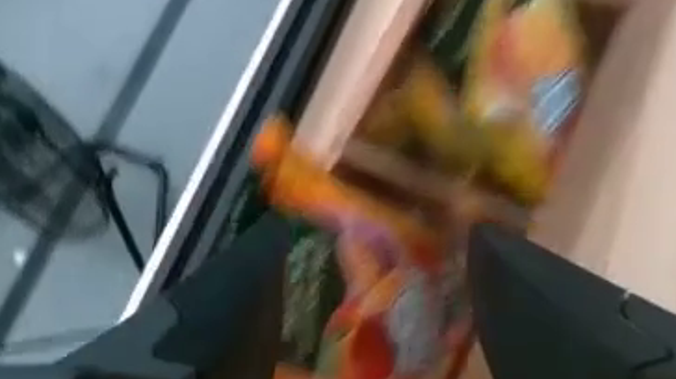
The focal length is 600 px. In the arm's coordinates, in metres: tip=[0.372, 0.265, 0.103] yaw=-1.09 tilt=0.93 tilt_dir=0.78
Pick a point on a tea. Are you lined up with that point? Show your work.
Tea: pixel (532, 86)
Going straight down, the gripper lands at: (482, 359)
Offset right in the picture ≈ 0.032 m
Offset up in the picture ≈ 0.062 m
Picture right, in the arm's axes = (cos(yaw), sin(yaw)) = (cos(-1.09), sin(-1.09)) = (0.462, -0.887)
Picture up, in the arm's axes = (-sin(yaw), cos(yaw)) = (0.887, 0.462)
Move = offset right × picture right + offset up × picture up = 0.032 × (0.462, -0.887) + 0.062 × (0.887, 0.462) = (0.070, 0.000) m
New position = tip + move = (0.372, 0.265) + (0.070, 0.000) = (0.442, 0.265) m
Length of the move = √(0.070² + 0.000²) = 0.070 m
Lined up (within 0.02 m)? 0.070 ≥ 0.02, so no
